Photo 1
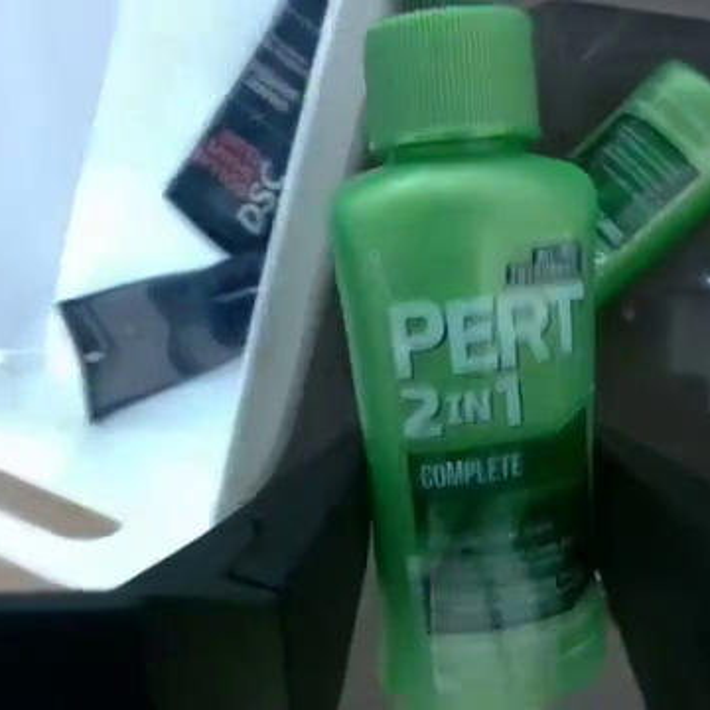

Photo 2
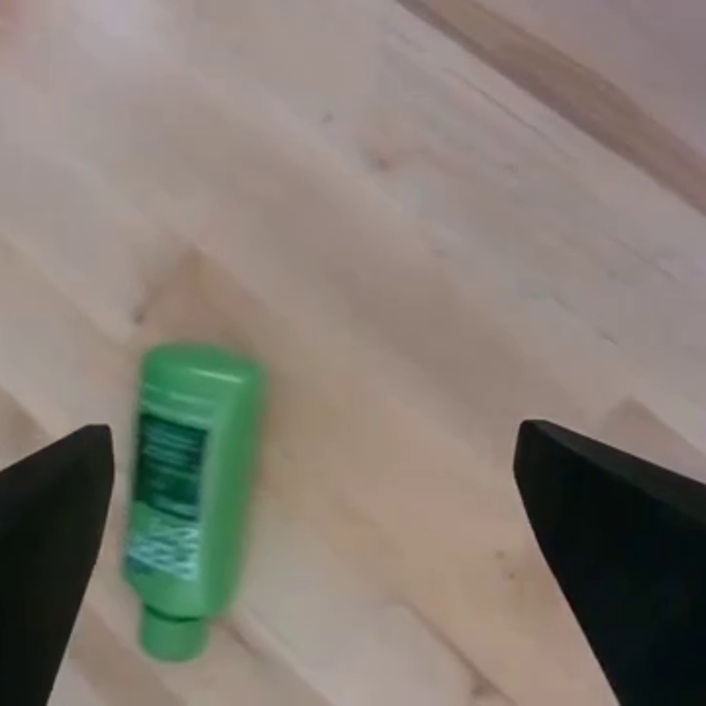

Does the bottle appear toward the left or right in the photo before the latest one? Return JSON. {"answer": "right"}
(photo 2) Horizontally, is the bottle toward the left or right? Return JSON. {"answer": "left"}
